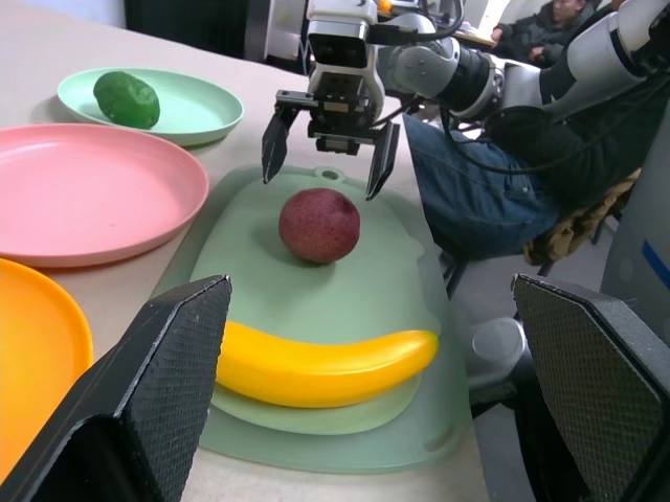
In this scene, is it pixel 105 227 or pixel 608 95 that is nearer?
pixel 105 227

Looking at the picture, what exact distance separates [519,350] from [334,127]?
1.066 ft

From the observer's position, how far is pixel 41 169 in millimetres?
338

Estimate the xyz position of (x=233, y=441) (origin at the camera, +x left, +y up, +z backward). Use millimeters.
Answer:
(50, -94, -201)

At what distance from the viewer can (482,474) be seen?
0.719 ft

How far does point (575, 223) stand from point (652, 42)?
780mm

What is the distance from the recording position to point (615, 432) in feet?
0.21

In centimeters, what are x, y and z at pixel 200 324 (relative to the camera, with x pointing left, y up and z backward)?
(2.7, -1.5, -8.2)

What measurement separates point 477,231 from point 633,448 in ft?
2.90

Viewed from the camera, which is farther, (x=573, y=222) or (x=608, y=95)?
(x=573, y=222)

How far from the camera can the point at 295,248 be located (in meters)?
0.31

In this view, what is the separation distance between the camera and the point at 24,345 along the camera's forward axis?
21.0 centimetres

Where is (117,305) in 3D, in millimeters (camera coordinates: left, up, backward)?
(134, -33, -251)

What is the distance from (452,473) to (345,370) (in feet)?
0.26

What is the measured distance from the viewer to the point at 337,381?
212 mm

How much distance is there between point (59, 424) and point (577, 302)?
88mm

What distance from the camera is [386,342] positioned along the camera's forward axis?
0.24m

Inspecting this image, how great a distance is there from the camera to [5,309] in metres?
0.22

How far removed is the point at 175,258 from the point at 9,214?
4.83 inches

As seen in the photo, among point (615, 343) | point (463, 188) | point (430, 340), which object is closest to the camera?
point (615, 343)

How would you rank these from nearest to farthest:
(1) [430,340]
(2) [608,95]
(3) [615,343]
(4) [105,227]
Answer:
(3) [615,343] < (1) [430,340] < (4) [105,227] < (2) [608,95]

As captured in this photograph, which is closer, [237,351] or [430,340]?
[237,351]

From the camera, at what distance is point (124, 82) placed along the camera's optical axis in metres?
0.41
